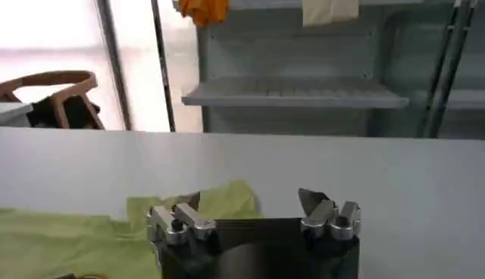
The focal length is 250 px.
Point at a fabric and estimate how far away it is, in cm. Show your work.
Position in the image: (323, 11)
Opposite edges: (303, 13), (358, 13)
Size in pixels = 358 - 303 = 55 px
Actual size ≈ 18.7 cm
Depth = focal length * actual size / size in pixels = 250 * 18.7 / 55 = 85.0 cm
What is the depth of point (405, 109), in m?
1.03
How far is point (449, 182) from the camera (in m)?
0.34
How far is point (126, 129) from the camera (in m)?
1.89
